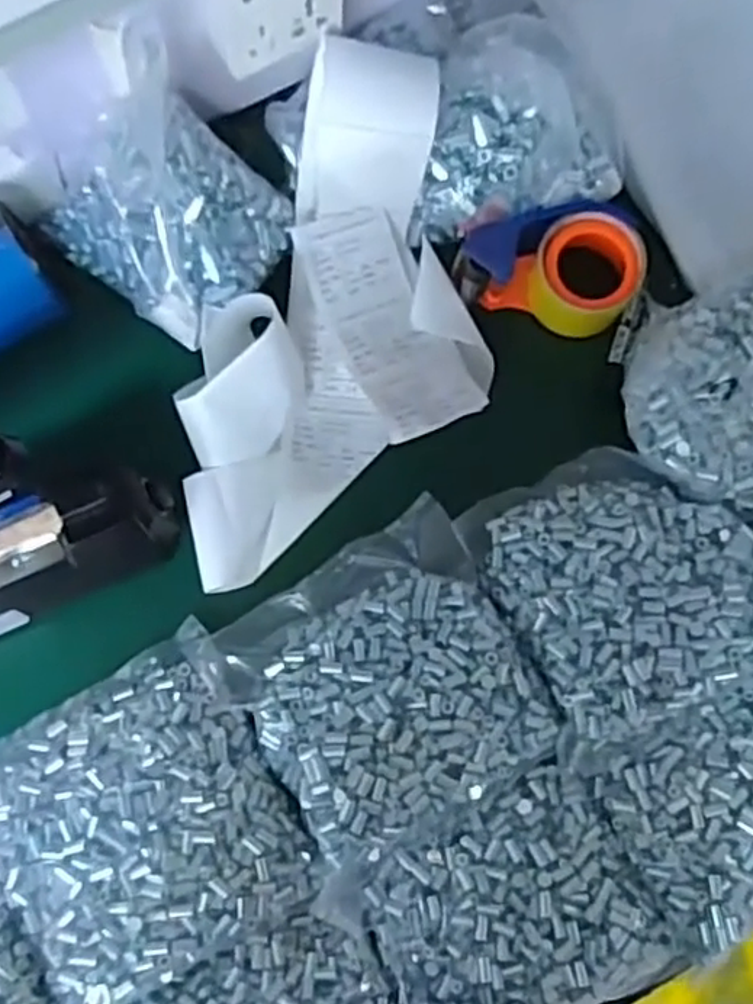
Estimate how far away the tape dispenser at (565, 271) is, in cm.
67.8
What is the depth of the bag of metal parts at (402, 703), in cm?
63.5
